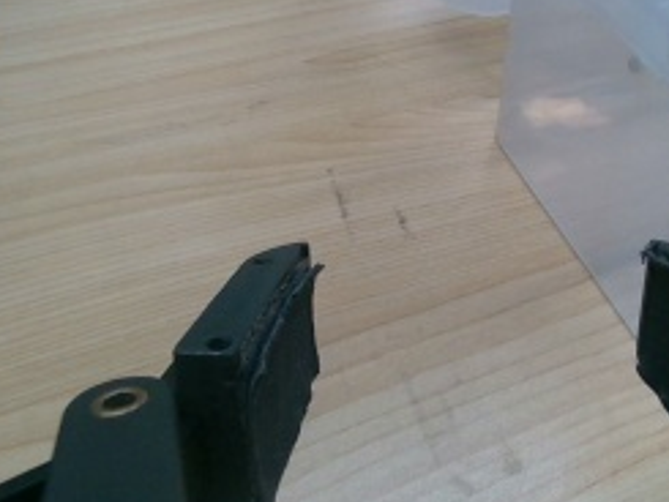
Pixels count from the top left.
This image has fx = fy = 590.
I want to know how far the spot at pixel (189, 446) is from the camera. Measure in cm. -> 7.4 cm
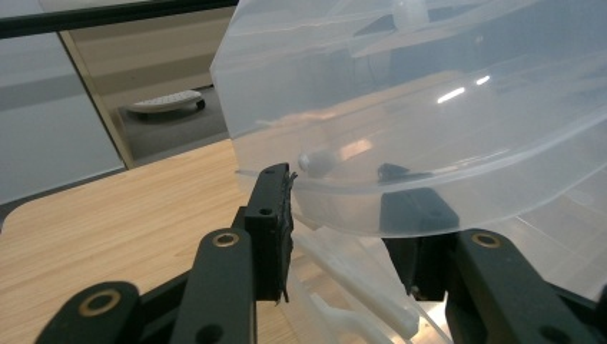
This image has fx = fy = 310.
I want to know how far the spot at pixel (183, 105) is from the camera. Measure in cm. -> 179.2 cm
